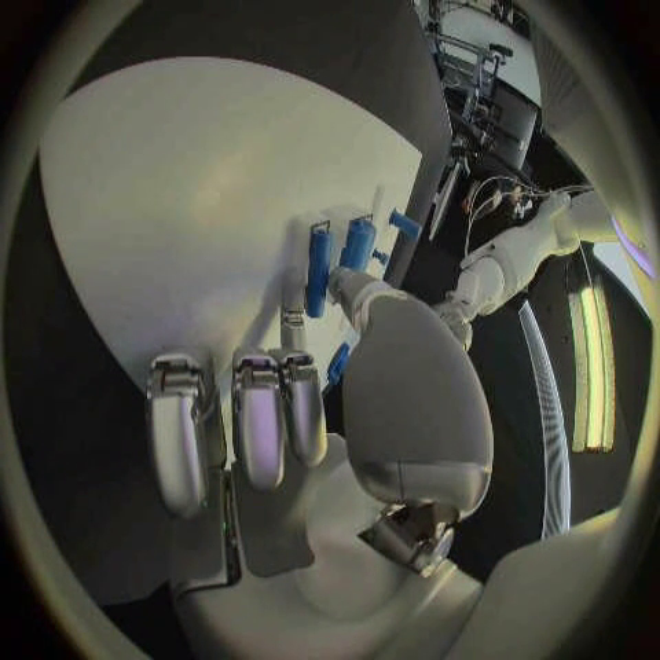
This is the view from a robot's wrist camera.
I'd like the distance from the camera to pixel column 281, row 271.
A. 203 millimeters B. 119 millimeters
B
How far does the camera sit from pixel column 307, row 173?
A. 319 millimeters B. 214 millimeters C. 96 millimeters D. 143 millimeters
C
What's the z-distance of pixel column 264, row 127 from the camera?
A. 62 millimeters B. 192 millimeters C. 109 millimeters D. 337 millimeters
A
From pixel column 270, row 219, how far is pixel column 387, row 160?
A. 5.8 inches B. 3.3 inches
A
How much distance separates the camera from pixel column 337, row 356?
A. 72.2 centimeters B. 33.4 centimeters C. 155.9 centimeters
B
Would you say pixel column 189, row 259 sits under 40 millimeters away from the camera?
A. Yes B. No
B
